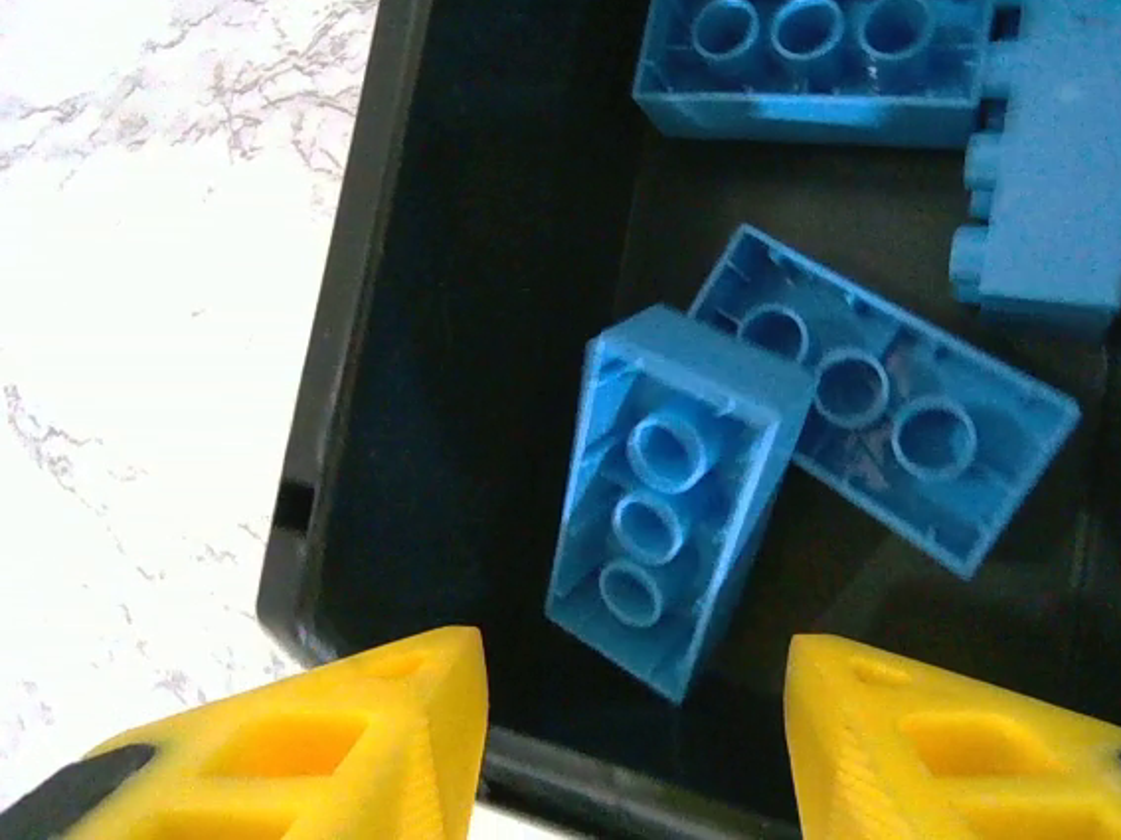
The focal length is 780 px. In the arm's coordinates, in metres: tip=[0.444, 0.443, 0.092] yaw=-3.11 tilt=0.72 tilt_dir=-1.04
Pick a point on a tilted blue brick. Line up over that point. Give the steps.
Tilted blue brick: pixel (673, 495)
Going straight down, the gripper lands at: (738, 626)
Error right in the picture ≈ -0.008 m
Error up in the picture ≈ 0.021 m
Picture right, in the arm's axes = (cos(yaw), sin(yaw)) = (cos(-3.11), sin(-3.11)) = (-1.000, -0.032)
Picture up, in the arm's axes = (-sin(yaw), cos(yaw)) = (0.032, -1.000)
Move = error right × picture right + error up × picture up = -0.008 × (-1.000, -0.032) + 0.021 × (0.032, -1.000) = (0.009, -0.021) m
Goal = tip + move = (0.444, 0.443) + (0.009, -0.021) = (0.453, 0.422) m
Distance to move = √(0.009² + (-0.021)²) = 0.023 m
Already lined up (within 0.02 m)? 0.023 ≥ 0.02, so no
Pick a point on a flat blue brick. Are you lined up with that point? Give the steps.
Flat blue brick: pixel (890, 402)
Going straight down, the gripper lands at: (738, 626)
Error right in the picture ≈ 0.026 m
Error up in the picture ≈ 0.037 m
Picture right, in the arm's axes = (cos(yaw), sin(yaw)) = (cos(-3.11), sin(-3.11)) = (-1.000, -0.032)
Picture up, in the arm's axes = (-sin(yaw), cos(yaw)) = (0.032, -1.000)
Move = error right × picture right + error up × picture up = 0.026 × (-1.000, -0.032) + 0.037 × (0.032, -1.000) = (-0.025, -0.038) m
Goal = tip + move = (0.444, 0.443) + (-0.025, -0.038) = (0.419, 0.405) m
Distance to move = √((-0.025)² + (-0.038)²) = 0.045 m
Lined up (within 0.02 m)? 0.045 ≥ 0.02, so no
